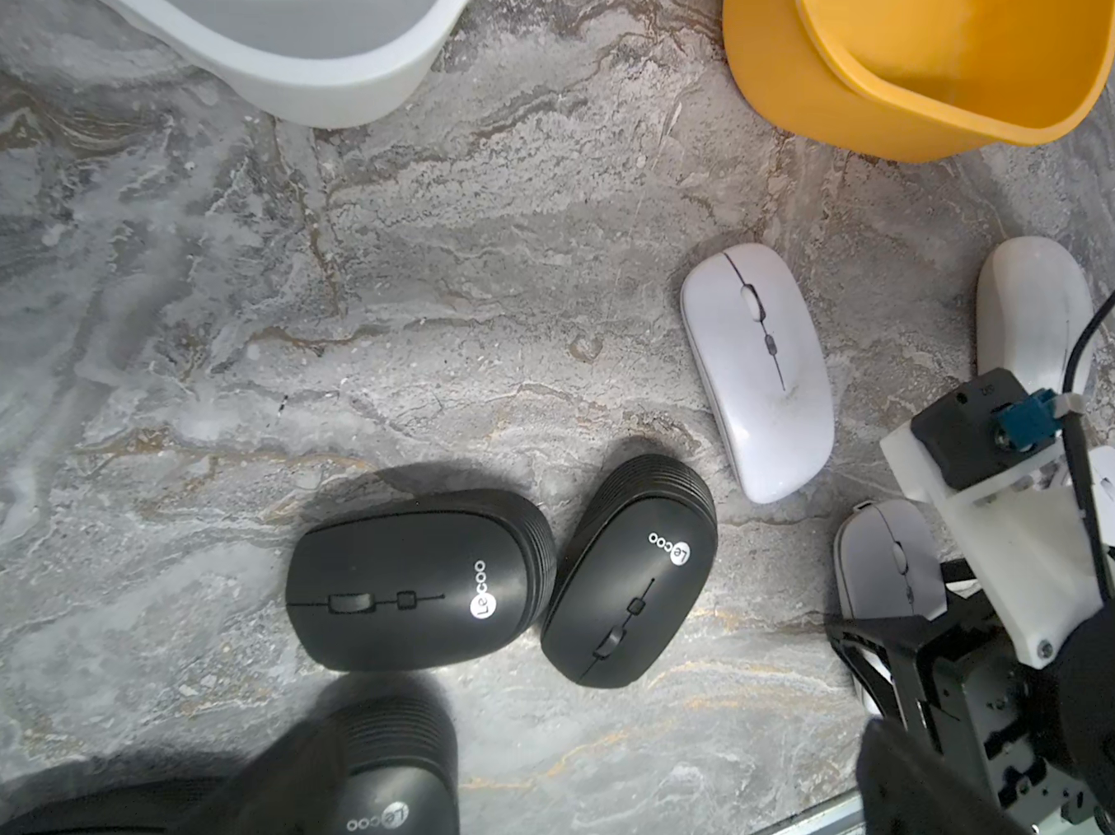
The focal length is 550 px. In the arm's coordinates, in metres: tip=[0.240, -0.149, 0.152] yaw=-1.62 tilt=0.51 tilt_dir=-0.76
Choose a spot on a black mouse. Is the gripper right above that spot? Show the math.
Black mouse: pixel (641, 548)
Spot straight below the gripper: (498, 568)
Gap right in the image ≈ 0.057 m
Gap up in the image ≈ 0.002 m
Image right, in the arm's axes = (cos(yaw), sin(yaw)) = (cos(-1.62), sin(-1.62)) = (-0.049, -0.999)
Image up, in the arm's axes = (-sin(yaw), cos(yaw)) = (0.999, -0.049)
Move = gap right * image right + gap up * image up = 0.057 * (-0.049, -0.999) + 0.002 * (0.999, -0.049) = (-0.001, -0.057) m
New position = tip + move = (0.240, -0.149) + (-0.001, -0.057) = (0.239, -0.206) m
Length of the move = sqrt((-0.001)^2 + (-0.057)^2) = 0.057 m
Lined up (within 0.02 m)? 0.057 >= 0.02, so no
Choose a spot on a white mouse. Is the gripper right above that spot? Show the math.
White mouse: pixel (746, 314)
Spot straight below the gripper: (498, 568)
Gap right in the image ≈ 0.108 m
Gap up in the image ≈ 0.090 m
Image right, in the arm's axes = (cos(yaw), sin(yaw)) = (cos(-1.62), sin(-1.62)) = (-0.049, -0.999)
Image up, in the arm's axes = (-sin(yaw), cos(yaw)) = (0.999, -0.049)
Move = gap right * image right + gap up * image up = 0.108 * (-0.049, -0.999) + 0.090 * (0.999, -0.049) = (0.085, -0.112) m
New position = tip + move = (0.240, -0.149) + (0.085, -0.112) = (0.325, -0.261) m
Length of the move = sqrt(0.085^2 + (-0.112)^2) = 0.141 m
Lined up (within 0.02 m)? 0.141 >= 0.02, so no
